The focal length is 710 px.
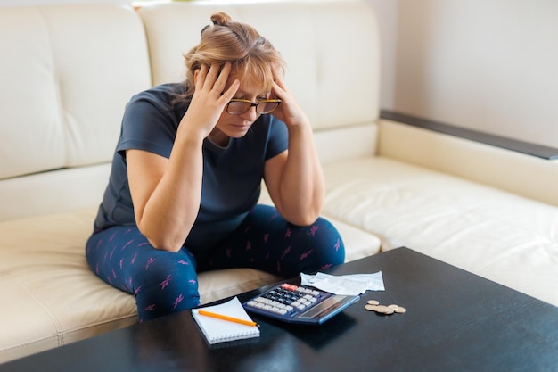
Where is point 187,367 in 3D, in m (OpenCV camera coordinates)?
(-0.16, 0.31, 1.21)

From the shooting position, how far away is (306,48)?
2646 millimetres

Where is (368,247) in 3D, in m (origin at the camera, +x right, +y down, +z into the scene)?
(0.25, 0.17, 2.02)

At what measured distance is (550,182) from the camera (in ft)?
7.64

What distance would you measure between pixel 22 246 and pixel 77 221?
23 cm

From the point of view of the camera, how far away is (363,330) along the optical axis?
4.42 ft

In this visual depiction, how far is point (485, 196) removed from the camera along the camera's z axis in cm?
238

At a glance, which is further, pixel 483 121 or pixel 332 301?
pixel 483 121

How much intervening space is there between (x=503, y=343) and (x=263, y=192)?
1.28m

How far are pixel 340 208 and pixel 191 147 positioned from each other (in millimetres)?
910

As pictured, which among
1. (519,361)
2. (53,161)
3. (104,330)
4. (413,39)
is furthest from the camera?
(413,39)

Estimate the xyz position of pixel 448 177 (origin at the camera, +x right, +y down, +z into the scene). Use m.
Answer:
(0.63, -0.03, 2.63)

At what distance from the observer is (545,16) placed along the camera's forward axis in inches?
102

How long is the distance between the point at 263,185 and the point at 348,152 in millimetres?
463

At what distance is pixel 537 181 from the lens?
7.77 feet

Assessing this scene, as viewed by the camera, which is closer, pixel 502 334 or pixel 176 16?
pixel 502 334

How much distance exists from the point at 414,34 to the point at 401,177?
34.9 inches

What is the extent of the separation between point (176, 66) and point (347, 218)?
2.46 feet

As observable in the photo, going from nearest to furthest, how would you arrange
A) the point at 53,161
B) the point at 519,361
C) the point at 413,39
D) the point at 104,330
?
the point at 519,361, the point at 104,330, the point at 53,161, the point at 413,39

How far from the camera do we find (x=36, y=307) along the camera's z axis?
1.59 meters

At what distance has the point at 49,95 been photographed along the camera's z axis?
214cm

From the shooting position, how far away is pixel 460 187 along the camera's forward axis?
2.48 m

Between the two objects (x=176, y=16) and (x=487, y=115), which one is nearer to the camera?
(x=176, y=16)
